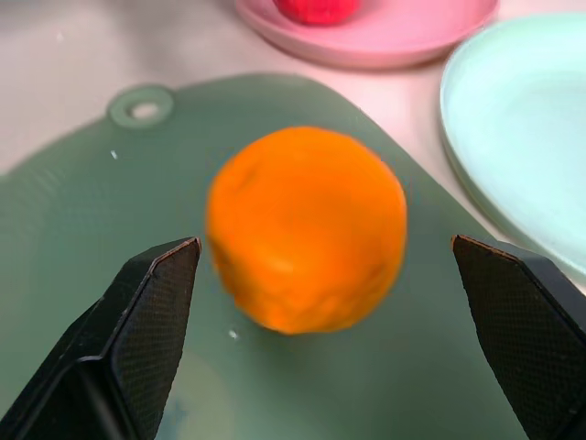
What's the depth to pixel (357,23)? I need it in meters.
approx. 0.260 m
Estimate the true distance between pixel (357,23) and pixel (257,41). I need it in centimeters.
approx. 7.4 cm
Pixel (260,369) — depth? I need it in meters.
approx. 0.137 m
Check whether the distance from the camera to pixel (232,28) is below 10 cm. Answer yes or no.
no
